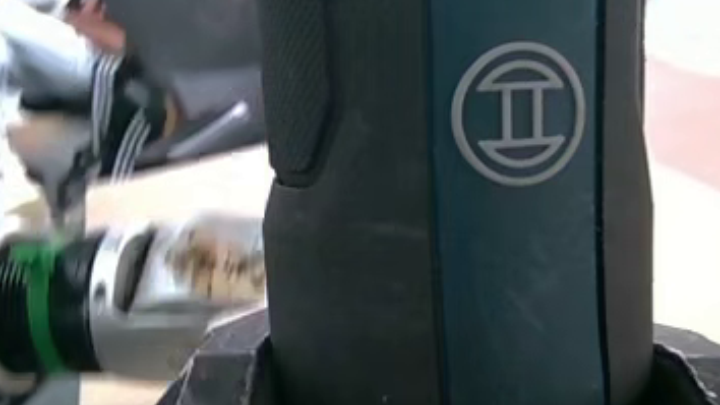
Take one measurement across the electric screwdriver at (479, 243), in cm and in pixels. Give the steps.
Physical size ≈ 3.5 cm
Opposite edges: (264, 246), (648, 241)
Size in pixels = sqrt((648 - 264)^2 + (246 - 241)^2) = 384 px
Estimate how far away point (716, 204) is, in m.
0.483
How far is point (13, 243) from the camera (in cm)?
30.1
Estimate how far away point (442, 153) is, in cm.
6.3
